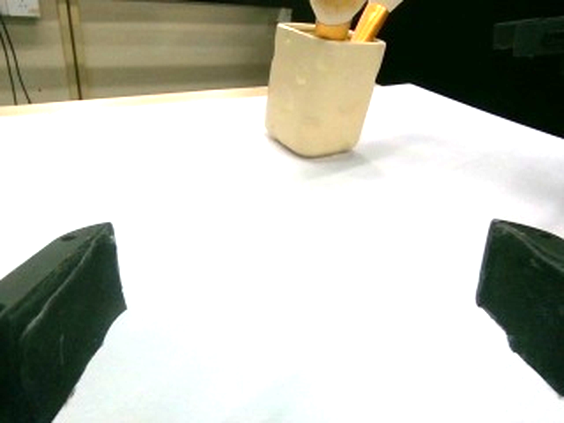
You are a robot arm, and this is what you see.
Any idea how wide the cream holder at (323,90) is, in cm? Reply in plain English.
Probably around 10.0 centimeters.
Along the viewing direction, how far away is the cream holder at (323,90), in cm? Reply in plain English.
Roughly 33.0 centimeters from the viewpoint.
